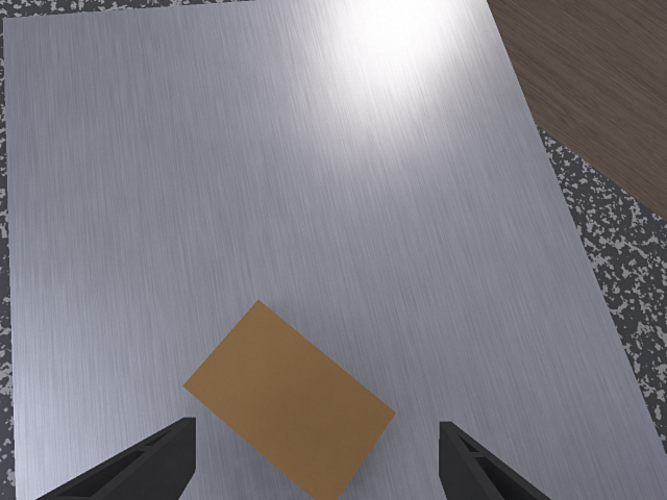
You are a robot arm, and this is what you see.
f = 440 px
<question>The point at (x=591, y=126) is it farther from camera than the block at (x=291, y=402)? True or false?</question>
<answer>true</answer>
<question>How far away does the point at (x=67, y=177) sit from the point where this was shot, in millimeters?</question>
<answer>206 millimeters</answer>
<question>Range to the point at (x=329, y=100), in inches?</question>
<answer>9.3 inches</answer>
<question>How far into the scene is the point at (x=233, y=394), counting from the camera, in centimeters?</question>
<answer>16.7 centimeters</answer>
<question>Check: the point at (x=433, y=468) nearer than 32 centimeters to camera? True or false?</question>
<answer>true</answer>
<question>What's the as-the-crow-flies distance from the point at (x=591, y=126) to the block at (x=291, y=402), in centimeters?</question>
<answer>147.8 centimeters</answer>
